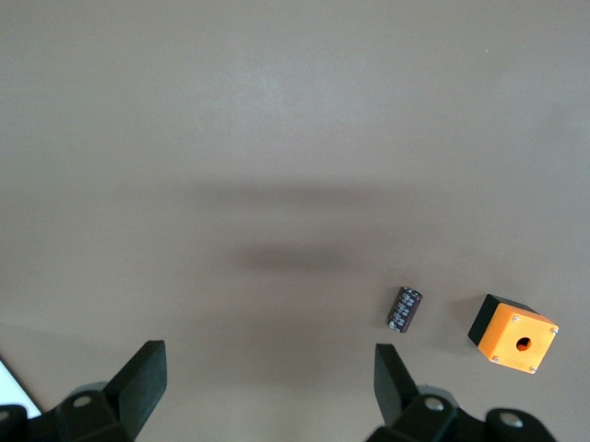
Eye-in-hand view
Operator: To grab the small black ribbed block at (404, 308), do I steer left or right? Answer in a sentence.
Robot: The side of the gripper that the small black ribbed block at (404, 308) is on is the right.
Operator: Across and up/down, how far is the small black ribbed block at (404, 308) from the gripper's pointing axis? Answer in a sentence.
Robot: In the gripper's own frame, pointing the fingers straight at the small black ribbed block at (404, 308) calls for a shift of 6.6 inches to the right and 4.0 inches down.
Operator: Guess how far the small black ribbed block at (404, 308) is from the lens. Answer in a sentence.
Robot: The camera's distance to the small black ribbed block at (404, 308) comes out to 20.1 inches.
